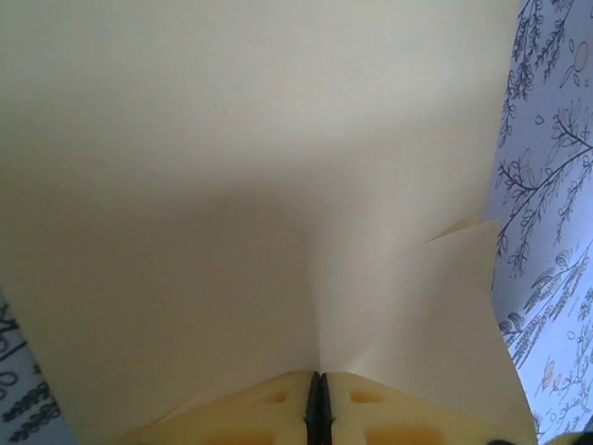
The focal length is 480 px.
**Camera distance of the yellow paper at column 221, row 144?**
7 cm, roughly.

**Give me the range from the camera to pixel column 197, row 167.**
Close to 7 cm.

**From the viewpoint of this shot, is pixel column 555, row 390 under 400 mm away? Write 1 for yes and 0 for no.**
1

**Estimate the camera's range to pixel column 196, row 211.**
It's 7 cm away.

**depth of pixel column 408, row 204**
Pixel column 408, row 204 sits about 10 cm away.

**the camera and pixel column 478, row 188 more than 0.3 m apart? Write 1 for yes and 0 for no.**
0

